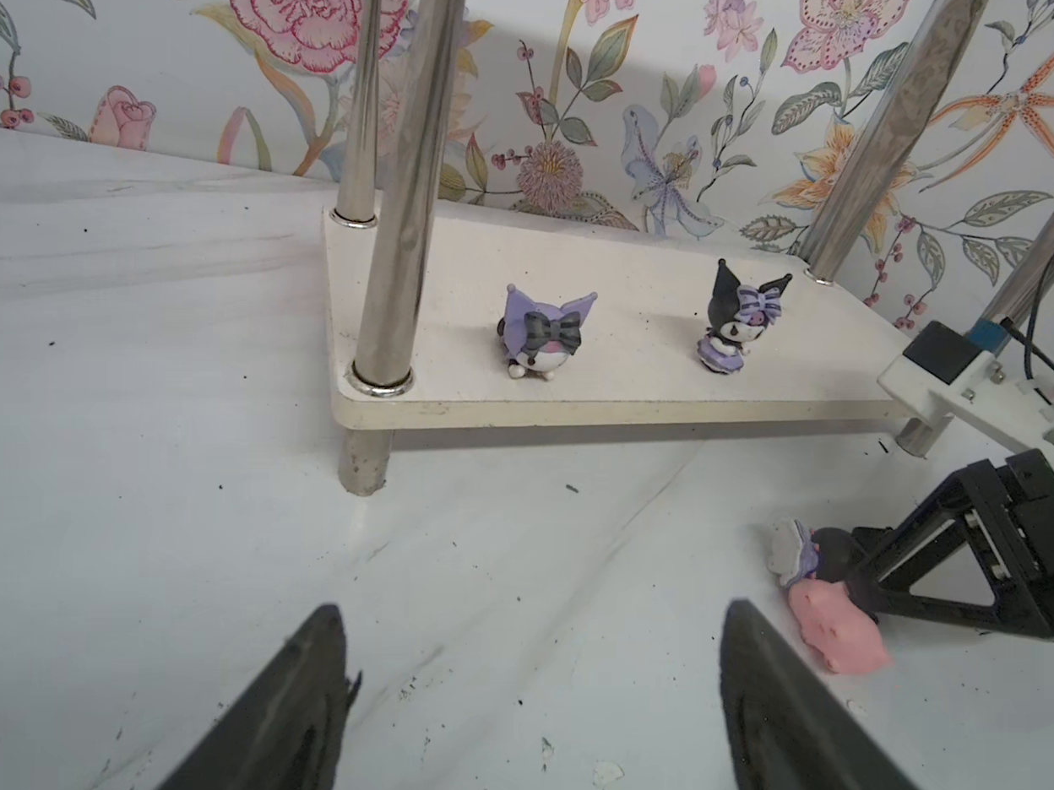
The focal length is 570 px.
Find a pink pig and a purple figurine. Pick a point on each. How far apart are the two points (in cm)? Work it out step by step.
Pink pig: at (839, 631), depth: about 27.9 cm
Purple figurine: at (540, 336), depth: about 26.9 cm
Offset across the image: about 20.0 cm
Depth offset = 27.9 - 26.9 = 1.0 cm
Total distance = sqrt(offset across the image^2 + depth offset^2) = sqrt(20.0^2 + 1.0^2) = 20.0 cm
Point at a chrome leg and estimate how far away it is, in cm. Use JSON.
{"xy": [918, 86], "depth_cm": 49.8}
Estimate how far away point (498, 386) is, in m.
0.286
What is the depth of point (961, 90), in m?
0.745
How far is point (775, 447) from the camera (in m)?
0.431
